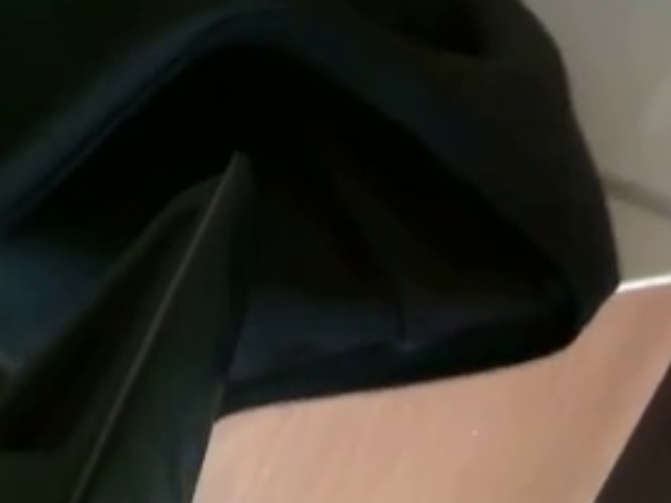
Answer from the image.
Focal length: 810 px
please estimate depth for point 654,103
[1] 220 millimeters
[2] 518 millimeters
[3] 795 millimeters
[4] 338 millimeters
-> [1] 220 millimeters
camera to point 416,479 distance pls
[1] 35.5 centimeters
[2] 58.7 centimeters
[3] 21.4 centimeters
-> [2] 58.7 centimeters
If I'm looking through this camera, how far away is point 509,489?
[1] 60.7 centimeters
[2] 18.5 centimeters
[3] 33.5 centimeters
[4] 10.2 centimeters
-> [1] 60.7 centimeters
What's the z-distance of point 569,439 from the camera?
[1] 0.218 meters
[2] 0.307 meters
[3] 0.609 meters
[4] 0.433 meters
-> [3] 0.609 meters
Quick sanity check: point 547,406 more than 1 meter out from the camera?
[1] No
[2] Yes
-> [1] No
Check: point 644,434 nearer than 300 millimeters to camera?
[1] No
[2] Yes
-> [1] No
